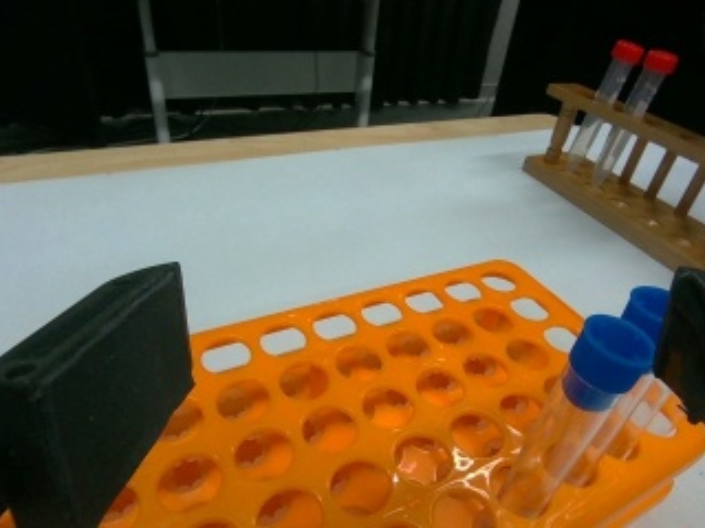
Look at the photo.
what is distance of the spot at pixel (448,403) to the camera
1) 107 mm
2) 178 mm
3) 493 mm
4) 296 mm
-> 2) 178 mm
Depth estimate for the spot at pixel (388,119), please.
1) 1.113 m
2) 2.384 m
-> 2) 2.384 m
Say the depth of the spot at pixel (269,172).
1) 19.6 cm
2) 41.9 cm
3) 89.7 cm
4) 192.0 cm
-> 2) 41.9 cm
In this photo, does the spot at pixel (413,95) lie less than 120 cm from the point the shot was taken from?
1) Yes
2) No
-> 2) No
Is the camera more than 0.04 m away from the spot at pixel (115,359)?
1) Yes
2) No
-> 1) Yes
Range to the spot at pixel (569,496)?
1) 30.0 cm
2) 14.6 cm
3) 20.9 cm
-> 2) 14.6 cm
